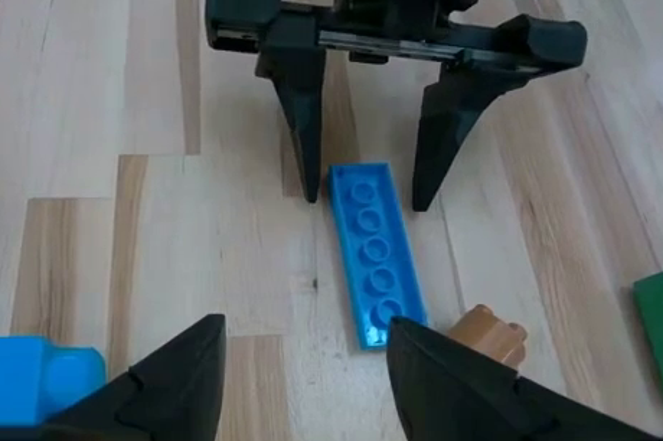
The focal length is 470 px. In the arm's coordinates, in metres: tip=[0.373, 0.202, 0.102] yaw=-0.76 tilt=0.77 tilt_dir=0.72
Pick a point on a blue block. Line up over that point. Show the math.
Blue block: at (384, 288)
Going straight down, the gripper lands at: (266, 392)
Error right in the picture ≈ 0.056 m
Error up in the picture ≈ 0.048 m
Picture right, in the arm's axes = (cos(yaw), sin(yaw)) = (cos(-0.76), sin(-0.76)) = (0.725, -0.689)
Picture up, in the arm's axes = (-sin(yaw), cos(yaw)) = (0.689, 0.725)
Move = error right · picture right + error up · picture up = 0.056 · (0.725, -0.689) + 0.048 · (0.689, 0.725) = (0.074, -0.004) m
Goal = tip + move = (0.373, 0.202) + (0.074, -0.004) = (0.447, 0.198) m
Length of the move = √(0.074² + (-0.004)²) = 0.074 m
Lined up before moving (within 0.02 m)? 0.074 ≥ 0.02, so no
